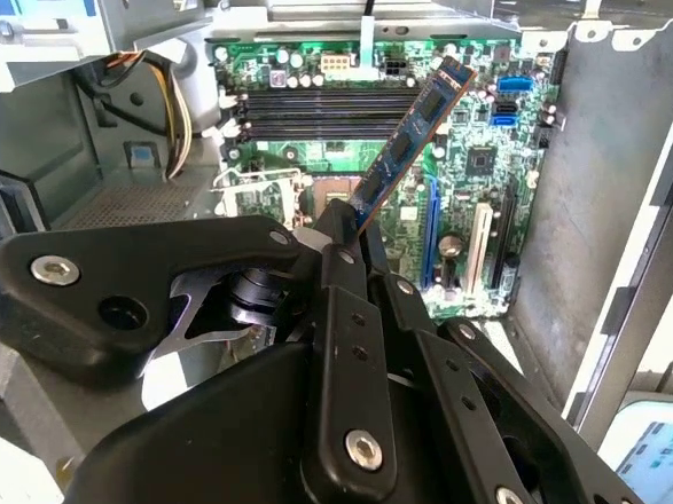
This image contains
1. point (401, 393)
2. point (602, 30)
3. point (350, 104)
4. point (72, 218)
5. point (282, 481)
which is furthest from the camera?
point (350, 104)

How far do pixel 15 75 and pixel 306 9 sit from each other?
191 millimetres

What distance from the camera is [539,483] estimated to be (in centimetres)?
8.9

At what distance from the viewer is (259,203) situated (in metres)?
0.368

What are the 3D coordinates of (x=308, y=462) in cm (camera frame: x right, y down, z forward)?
(-0.4, 2.8, 6.2)

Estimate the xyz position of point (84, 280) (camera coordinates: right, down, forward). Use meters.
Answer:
(-0.040, 0.004, 0.071)

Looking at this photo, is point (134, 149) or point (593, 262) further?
point (134, 149)

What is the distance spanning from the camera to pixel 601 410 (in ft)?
0.877

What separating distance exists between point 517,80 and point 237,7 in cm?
19.8

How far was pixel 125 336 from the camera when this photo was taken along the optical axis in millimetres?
66

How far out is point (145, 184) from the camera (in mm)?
332

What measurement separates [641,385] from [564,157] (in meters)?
0.321

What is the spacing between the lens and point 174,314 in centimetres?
9.1

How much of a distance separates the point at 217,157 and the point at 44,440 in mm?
317

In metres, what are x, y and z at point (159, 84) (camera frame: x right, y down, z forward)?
(-0.127, -0.121, 0.321)

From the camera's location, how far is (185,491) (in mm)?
54

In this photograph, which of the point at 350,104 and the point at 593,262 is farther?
the point at 350,104

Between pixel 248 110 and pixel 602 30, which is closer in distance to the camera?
pixel 602 30

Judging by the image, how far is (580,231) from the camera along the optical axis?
0.306 meters

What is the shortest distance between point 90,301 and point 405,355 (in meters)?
0.062

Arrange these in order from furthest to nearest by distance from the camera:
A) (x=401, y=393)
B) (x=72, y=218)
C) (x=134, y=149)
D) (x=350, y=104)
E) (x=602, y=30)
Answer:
1. (x=134, y=149)
2. (x=350, y=104)
3. (x=72, y=218)
4. (x=602, y=30)
5. (x=401, y=393)

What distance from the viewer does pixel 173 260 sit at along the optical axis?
0.085m

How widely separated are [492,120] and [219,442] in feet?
1.045
